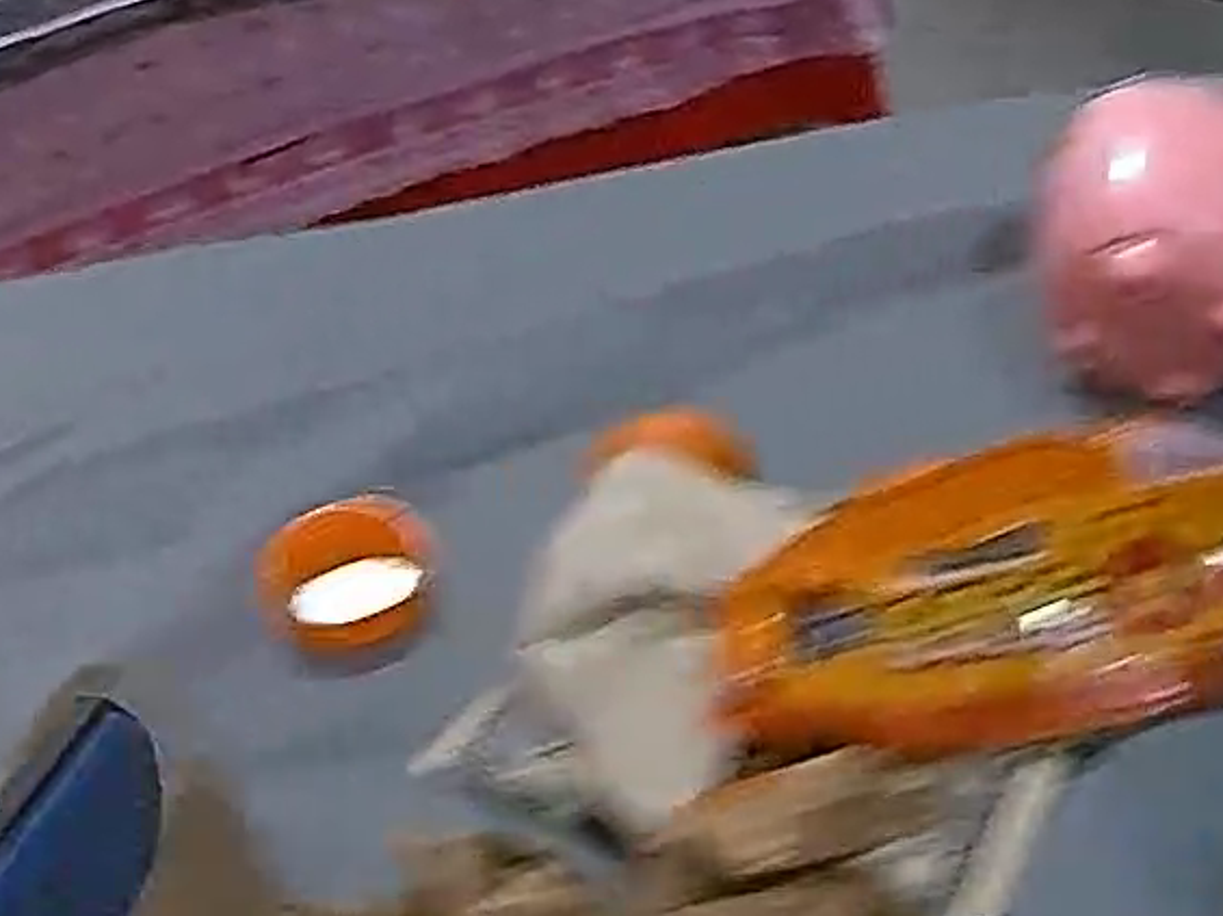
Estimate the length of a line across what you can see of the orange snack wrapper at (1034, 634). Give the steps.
Actual size ≈ 6.6 cm
Endpoints: (1016, 439), (1046, 749)
Apparent size = √((1046 − 1016)² + (749 − 439)²) = 311 px
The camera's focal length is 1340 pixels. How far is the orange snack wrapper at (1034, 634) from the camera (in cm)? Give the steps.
Distance = focal length × actual size ÷ apparent size = 1340 × 6.6 ÷ 311 = 28.4 cm
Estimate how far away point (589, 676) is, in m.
0.27
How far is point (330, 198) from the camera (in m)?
1.19
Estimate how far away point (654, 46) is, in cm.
129.6
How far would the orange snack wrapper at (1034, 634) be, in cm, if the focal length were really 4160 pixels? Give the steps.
Distance = focal length × actual size ÷ apparent size = 4160 × 6.6 ÷ 311 = 88.3 cm
